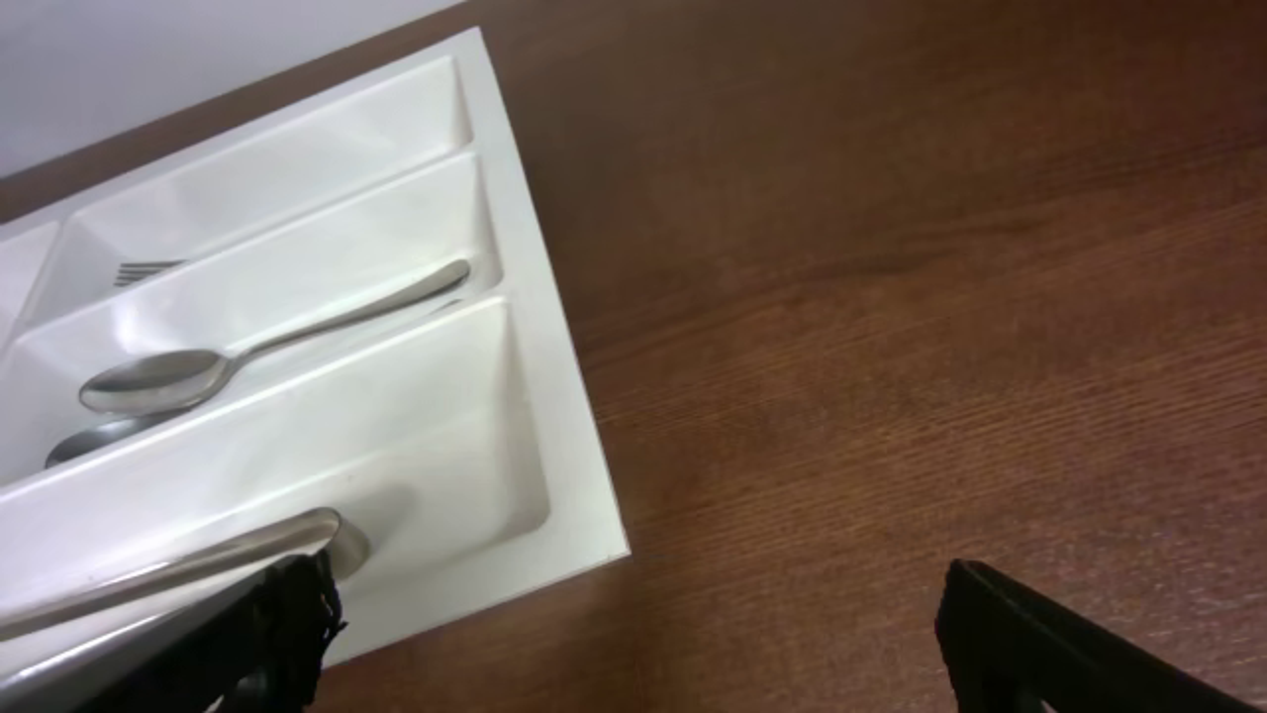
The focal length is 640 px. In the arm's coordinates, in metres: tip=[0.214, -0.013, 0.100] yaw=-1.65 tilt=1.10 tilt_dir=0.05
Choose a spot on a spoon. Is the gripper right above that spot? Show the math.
Spoon: at (165, 383)
Going straight down, the gripper lands at: (725, 711)
Gap right in the image ≈ -0.257 m
Gap up in the image ≈ 0.144 m
Image right, in the arm's axes = (cos(yaw), sin(yaw)) = (cos(-1.65), sin(-1.65)) = (-0.079, -0.997)
Image up, in the arm's axes = (-sin(yaw), cos(yaw)) = (0.997, -0.079)
Move = gap right · image right + gap up · image up = -0.257 · (-0.079, -0.997) + 0.144 · (0.997, -0.079) = (0.164, 0.245) m
New position = tip + move = (0.214, -0.013) + (0.164, 0.245) = (0.378, 0.232) m
Distance to move = √(0.164² + 0.245²) = 0.295 m
Lined up (within 0.02 m)? 0.295 ≥ 0.02, so no
